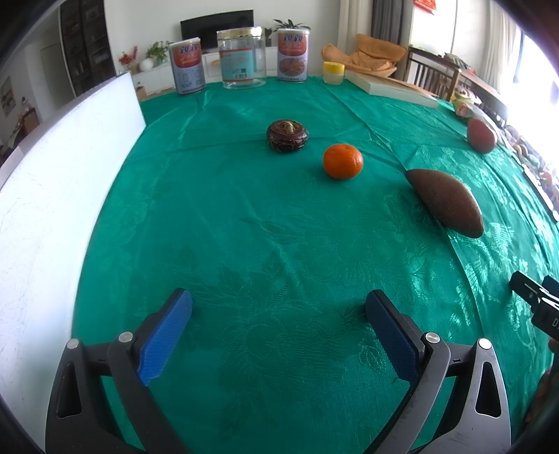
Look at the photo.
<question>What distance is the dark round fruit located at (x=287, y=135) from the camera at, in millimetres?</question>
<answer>Approximately 188 mm.</answer>
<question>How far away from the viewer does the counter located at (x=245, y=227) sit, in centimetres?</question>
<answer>Approximately 14.6 cm.</answer>
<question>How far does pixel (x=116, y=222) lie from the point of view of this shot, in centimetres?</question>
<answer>Approximately 15.0 cm.</answer>
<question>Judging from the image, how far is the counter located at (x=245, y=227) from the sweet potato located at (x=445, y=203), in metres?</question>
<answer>Approximately 0.156 m.</answer>
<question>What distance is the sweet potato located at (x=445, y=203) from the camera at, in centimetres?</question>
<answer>Approximately 13.0 cm.</answer>
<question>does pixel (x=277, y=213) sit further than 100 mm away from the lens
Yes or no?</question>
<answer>Yes.</answer>
